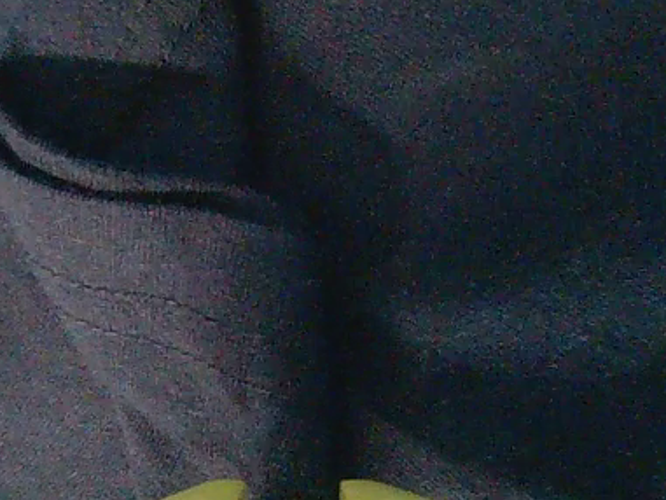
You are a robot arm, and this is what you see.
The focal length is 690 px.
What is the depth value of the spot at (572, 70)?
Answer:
0.096 metres, roughly.
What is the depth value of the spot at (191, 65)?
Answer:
0.107 metres, roughly.
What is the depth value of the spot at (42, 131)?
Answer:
0.105 metres, roughly.
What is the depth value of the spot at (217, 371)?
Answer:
0.106 metres, roughly.
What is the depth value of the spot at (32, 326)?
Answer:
0.129 metres, roughly.
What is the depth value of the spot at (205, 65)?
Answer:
0.107 metres, roughly.
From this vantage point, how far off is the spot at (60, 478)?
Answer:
The spot at (60, 478) sits about 0.130 metres away.
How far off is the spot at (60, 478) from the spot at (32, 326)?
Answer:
Looks like 0.031 metres.
